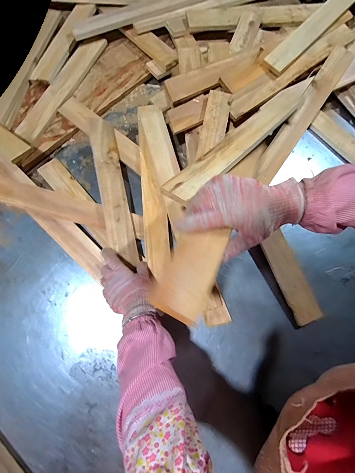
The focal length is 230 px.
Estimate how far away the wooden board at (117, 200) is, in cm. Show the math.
Opposite edges: (99, 118), (125, 259)
Actual size ~ 34.7 cm
Size in the image = sqrt((125 - 99)**2 + (259 - 118)**2) = 143 px
Depth = focal length * actual size / size in the image = 230 * 34.7 / 143 = 55.8 cm
